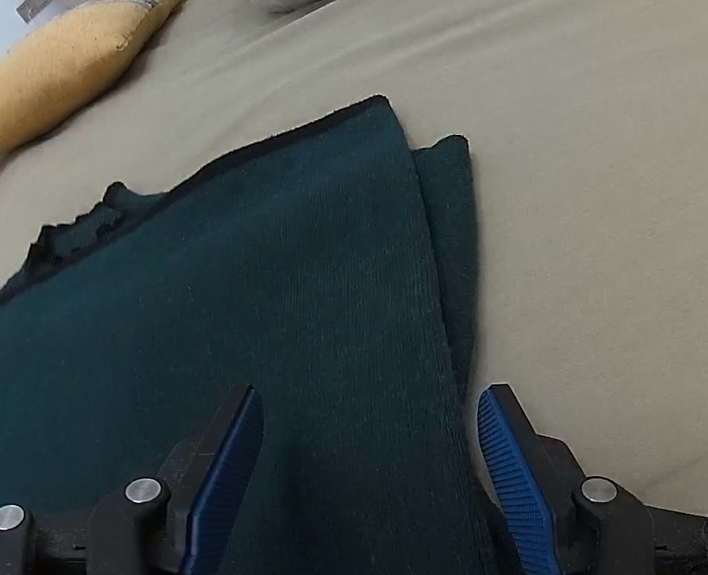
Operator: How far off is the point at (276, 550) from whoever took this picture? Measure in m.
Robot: ~0.135m.
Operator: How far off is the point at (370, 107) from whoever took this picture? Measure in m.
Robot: ~0.245m.
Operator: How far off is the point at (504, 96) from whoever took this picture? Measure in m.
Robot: ~0.218m.
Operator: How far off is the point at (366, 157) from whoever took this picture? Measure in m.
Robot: ~0.220m.
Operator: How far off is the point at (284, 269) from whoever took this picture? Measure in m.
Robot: ~0.199m.
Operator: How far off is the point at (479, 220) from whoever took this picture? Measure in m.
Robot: ~0.183m.
